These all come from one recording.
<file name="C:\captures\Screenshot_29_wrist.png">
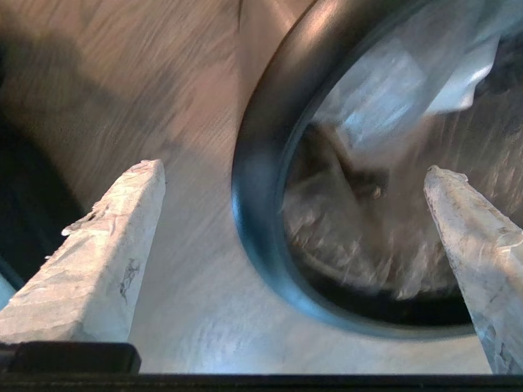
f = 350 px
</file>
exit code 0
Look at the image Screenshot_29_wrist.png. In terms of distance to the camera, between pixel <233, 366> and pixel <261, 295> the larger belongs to pixel <233, 366>.
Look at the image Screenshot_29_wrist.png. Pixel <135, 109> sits 439 millimetres from the camera.
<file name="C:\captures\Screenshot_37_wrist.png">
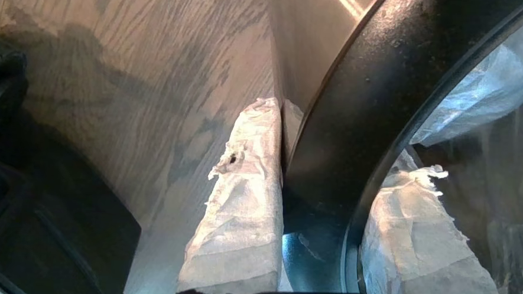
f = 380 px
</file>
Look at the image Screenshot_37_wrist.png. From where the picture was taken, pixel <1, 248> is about 266 millimetres away.
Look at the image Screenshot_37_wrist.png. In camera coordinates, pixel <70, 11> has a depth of 376 millimetres.
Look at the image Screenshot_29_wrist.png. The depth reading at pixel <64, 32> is 387 millimetres.
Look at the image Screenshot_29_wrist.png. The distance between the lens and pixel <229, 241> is 594 millimetres.
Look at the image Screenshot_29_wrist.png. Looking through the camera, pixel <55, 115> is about 447 millimetres away.
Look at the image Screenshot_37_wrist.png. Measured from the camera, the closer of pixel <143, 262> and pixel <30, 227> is pixel <30, 227>.
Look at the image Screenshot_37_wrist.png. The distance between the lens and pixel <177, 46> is 395 millimetres.
